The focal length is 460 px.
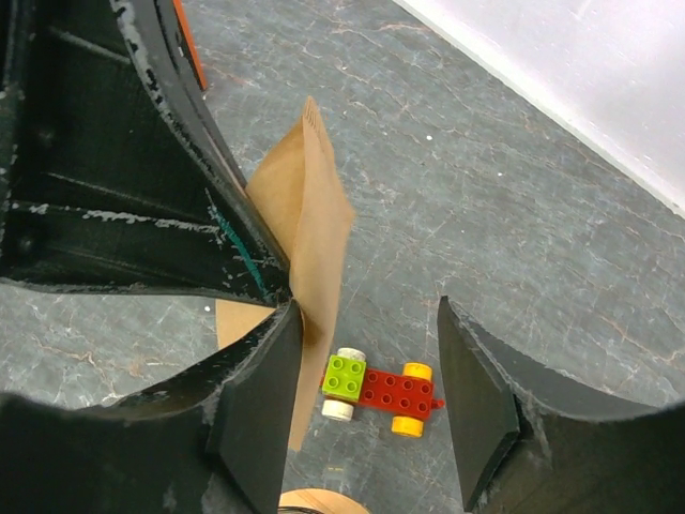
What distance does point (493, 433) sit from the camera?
0.252 feet

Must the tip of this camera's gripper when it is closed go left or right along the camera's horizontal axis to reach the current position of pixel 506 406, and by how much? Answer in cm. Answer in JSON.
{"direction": "right", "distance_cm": 1.7}

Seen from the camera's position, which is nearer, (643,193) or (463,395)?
(463,395)

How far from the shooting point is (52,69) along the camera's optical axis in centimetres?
10.1

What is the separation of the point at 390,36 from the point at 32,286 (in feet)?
2.091

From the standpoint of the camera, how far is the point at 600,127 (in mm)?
567

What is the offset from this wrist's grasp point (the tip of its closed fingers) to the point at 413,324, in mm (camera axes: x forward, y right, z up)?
(314, 64, -51)

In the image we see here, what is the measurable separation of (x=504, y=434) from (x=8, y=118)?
4.31 inches

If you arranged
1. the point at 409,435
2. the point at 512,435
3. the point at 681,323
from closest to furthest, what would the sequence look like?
the point at 512,435 → the point at 409,435 → the point at 681,323

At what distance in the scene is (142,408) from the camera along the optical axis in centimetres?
6.8

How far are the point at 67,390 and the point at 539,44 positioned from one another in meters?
0.651

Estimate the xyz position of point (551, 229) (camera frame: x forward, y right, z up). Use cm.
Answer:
(51.4, 24.0, 3.1)

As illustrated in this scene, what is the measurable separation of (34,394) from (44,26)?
439 mm

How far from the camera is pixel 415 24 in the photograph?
665 mm

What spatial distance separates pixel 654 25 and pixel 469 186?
0.249m

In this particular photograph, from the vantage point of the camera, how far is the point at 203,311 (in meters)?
0.470

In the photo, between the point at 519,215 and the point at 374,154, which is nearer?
the point at 519,215

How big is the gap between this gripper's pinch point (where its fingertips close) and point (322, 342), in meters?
0.027

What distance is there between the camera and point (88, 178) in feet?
0.387

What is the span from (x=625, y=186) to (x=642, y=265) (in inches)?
4.20

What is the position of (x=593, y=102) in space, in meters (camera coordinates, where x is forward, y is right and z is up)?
(0.559, 0.316, 0.195)

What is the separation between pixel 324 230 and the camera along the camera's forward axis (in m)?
0.143

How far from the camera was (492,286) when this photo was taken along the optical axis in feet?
1.584

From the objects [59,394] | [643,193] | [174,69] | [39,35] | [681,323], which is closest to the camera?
[39,35]

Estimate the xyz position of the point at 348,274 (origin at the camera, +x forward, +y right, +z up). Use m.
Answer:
(0.488, 0.008, -0.019)

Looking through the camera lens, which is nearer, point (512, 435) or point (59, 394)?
point (512, 435)

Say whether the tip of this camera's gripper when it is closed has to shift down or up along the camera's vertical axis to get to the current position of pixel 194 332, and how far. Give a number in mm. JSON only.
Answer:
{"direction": "down", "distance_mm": 56}
